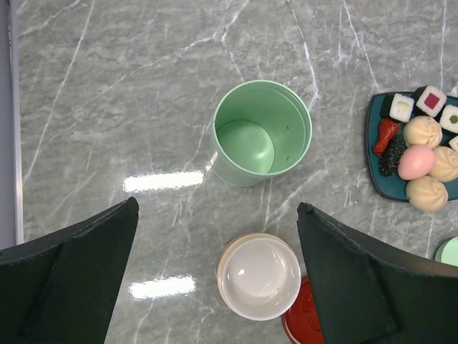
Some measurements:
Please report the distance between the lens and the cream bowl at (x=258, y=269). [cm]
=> 41.7 cm
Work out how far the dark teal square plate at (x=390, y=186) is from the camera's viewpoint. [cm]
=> 44.9 cm
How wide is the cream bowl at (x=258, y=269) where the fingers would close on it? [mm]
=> 116 mm
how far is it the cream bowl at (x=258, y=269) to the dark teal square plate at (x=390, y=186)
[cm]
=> 25.0 cm
